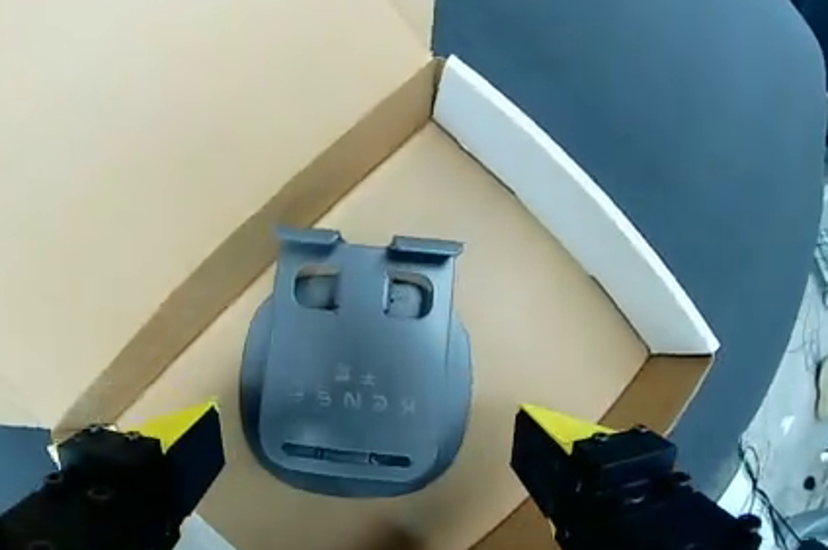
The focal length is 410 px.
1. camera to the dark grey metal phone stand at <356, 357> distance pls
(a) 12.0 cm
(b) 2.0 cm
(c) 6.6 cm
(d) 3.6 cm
(a)
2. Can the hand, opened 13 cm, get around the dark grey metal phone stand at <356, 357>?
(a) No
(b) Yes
(b)
